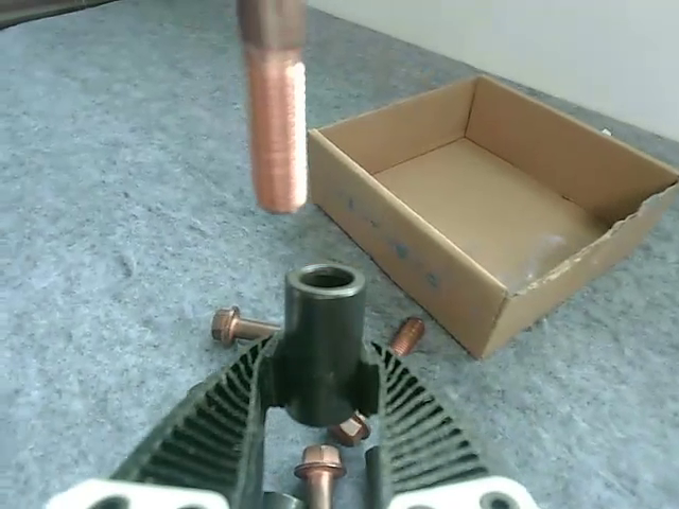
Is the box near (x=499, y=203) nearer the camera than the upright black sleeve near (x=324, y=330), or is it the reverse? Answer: The upright black sleeve.
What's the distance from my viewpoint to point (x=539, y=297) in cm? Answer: Around 22.0 cm.
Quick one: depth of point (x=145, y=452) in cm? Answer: Around 8.0 cm.
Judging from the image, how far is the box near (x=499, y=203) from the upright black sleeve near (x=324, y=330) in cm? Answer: Around 24.4 cm.
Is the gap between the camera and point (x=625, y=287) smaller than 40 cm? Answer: Yep.
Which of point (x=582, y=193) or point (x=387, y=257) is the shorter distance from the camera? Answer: Point (x=387, y=257).
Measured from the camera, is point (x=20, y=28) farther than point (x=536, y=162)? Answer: Yep.
